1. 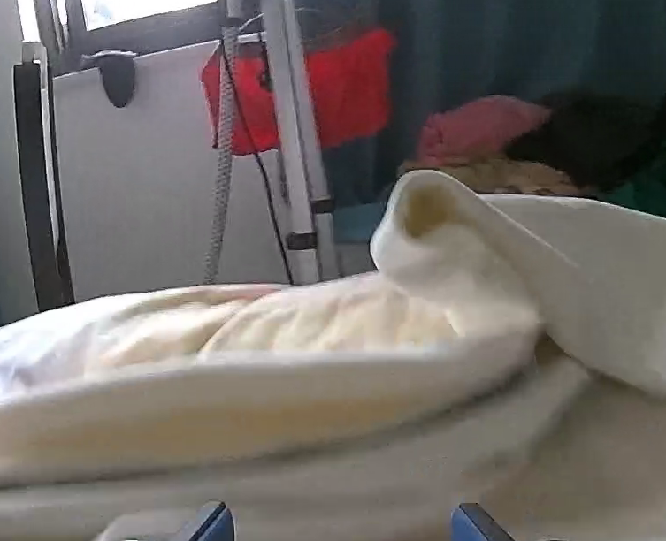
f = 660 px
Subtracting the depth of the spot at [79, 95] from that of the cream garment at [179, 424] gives -124 cm.
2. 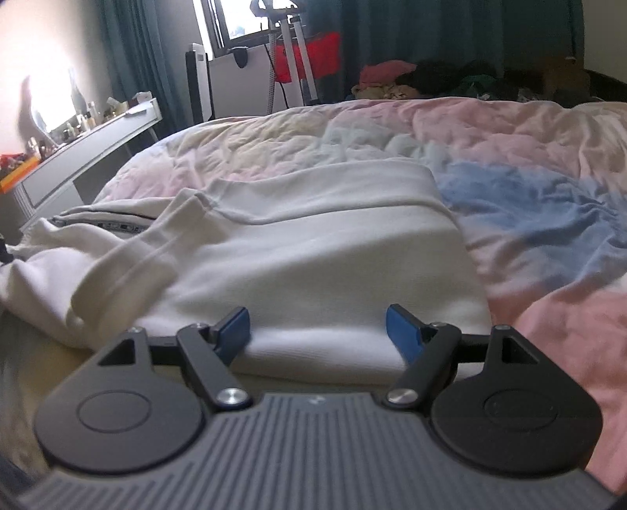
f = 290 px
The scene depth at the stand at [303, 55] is 102 cm.
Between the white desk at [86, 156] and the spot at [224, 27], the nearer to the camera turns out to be the white desk at [86, 156].
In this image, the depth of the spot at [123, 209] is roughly 32 cm.
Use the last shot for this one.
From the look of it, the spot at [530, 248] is 22 cm from the camera.
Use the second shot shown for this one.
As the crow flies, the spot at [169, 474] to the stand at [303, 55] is 129 cm.
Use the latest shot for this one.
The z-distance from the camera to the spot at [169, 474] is 3 cm.
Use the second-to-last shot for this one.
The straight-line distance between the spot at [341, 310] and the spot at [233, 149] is 73 cm.
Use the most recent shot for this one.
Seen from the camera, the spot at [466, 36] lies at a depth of 111 cm.
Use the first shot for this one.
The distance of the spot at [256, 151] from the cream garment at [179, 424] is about 90 cm.
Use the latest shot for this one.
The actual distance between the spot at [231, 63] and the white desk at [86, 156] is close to 100 cm.
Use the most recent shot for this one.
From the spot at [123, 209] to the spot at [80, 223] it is 8 cm.
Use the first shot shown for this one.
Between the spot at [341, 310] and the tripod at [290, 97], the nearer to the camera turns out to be the spot at [341, 310].
